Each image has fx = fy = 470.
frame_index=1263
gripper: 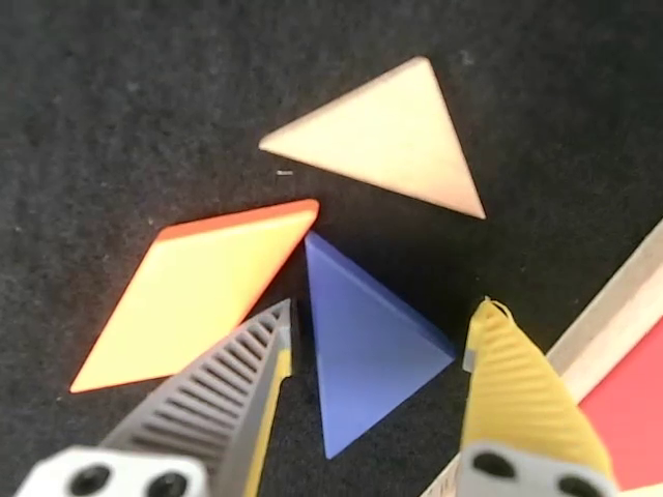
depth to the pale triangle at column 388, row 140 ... 0.090 m.
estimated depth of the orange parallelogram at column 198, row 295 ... 0.101 m.
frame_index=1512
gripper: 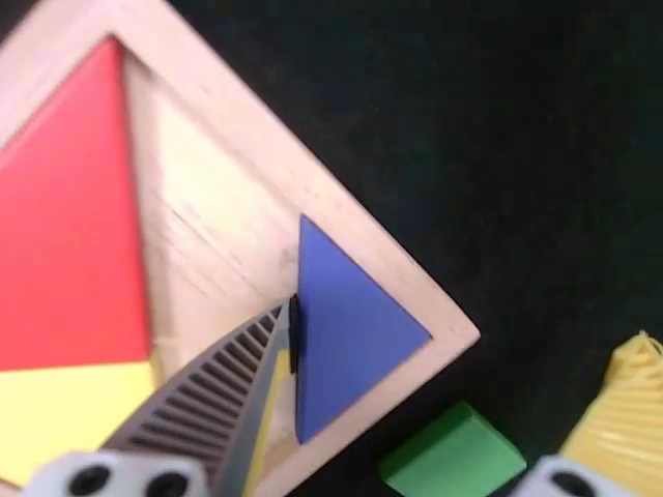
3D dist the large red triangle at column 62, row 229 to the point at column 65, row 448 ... 0.060 m.
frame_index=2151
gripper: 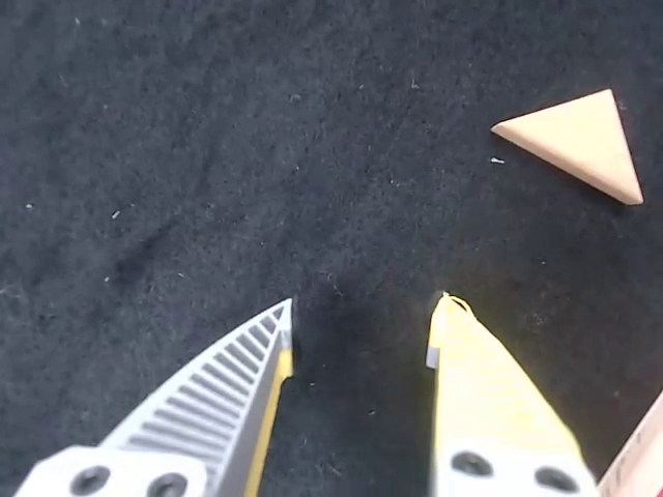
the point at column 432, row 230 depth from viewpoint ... 0.143 m.
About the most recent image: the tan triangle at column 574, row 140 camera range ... 0.137 m.
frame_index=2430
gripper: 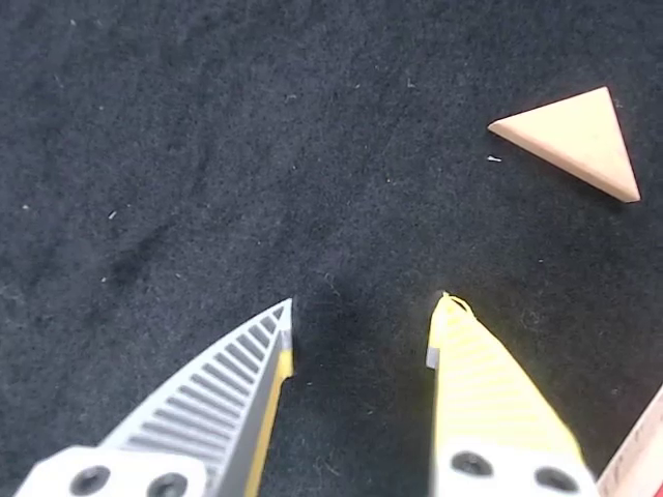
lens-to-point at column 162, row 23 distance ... 0.140 m.
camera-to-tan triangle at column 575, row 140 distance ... 0.136 m.
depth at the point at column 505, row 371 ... 0.103 m.
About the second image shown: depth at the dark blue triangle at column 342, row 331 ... 0.120 m.
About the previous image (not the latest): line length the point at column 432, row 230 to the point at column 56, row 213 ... 0.112 m.
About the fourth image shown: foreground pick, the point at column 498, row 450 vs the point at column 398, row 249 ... The point at column 498, row 450.
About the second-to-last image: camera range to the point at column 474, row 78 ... 0.143 m.
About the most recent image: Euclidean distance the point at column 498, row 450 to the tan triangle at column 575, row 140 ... 0.097 m.
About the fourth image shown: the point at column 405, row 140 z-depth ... 0.142 m.
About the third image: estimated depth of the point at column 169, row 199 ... 0.140 m.
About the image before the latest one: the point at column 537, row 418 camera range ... 0.085 m.
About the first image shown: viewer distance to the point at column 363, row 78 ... 0.092 m.
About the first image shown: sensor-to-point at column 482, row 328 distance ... 0.108 m.
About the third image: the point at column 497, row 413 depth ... 0.086 m.
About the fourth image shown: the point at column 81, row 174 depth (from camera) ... 0.139 m.
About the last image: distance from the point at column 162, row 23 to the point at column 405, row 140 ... 0.080 m.
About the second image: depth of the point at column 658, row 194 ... 0.133 m.
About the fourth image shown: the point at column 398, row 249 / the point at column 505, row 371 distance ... 0.050 m.
